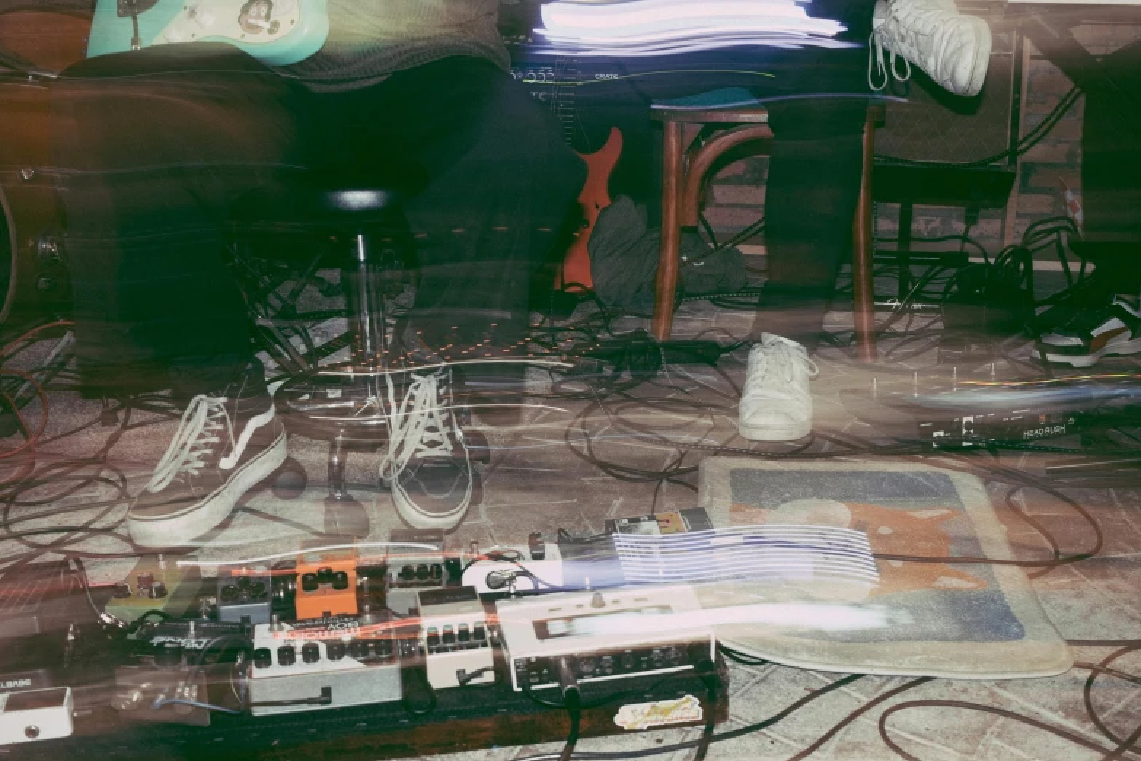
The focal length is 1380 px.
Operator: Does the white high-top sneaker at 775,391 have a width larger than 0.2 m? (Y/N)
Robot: N
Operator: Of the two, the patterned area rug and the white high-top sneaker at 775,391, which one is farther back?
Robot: white high-top sneaker
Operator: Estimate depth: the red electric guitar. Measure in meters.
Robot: 2.94
